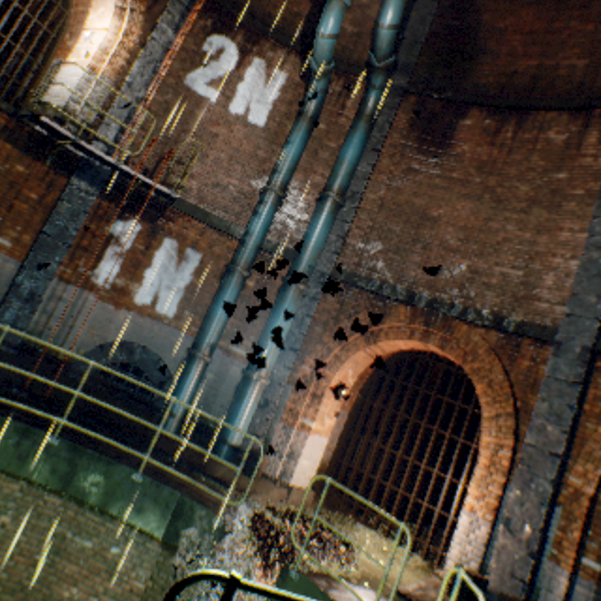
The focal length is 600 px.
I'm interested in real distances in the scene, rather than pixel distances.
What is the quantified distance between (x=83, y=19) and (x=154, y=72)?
307 centimetres

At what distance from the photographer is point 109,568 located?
9.94 metres

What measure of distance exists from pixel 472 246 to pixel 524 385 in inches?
119

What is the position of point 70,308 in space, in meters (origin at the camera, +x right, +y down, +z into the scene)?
(-4.94, 0.13, 12.74)

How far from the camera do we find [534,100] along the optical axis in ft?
42.8

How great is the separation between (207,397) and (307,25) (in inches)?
369

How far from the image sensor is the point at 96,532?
9978 mm

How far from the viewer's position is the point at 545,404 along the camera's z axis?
10727 mm

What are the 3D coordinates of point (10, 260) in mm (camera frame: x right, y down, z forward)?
(-5941, -856, 11945)

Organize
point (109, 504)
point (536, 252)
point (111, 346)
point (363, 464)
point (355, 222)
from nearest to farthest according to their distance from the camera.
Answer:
1. point (109, 504)
2. point (536, 252)
3. point (111, 346)
4. point (355, 222)
5. point (363, 464)

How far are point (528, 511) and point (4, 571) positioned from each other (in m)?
8.10

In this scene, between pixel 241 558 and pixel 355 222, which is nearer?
pixel 241 558

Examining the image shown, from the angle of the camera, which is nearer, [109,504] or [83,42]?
[109,504]

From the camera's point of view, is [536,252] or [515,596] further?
[536,252]

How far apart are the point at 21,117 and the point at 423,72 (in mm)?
9376

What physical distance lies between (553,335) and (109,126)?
9717 millimetres

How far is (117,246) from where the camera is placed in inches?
515

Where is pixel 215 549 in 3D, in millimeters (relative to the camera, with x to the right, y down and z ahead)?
(-1296, 3555, 9503)

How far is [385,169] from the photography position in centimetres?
1399

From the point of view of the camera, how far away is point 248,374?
42.1 feet

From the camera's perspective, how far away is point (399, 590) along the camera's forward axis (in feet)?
32.6

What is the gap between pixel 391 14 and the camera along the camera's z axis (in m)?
12.0

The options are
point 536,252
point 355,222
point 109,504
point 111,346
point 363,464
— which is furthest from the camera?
point 363,464
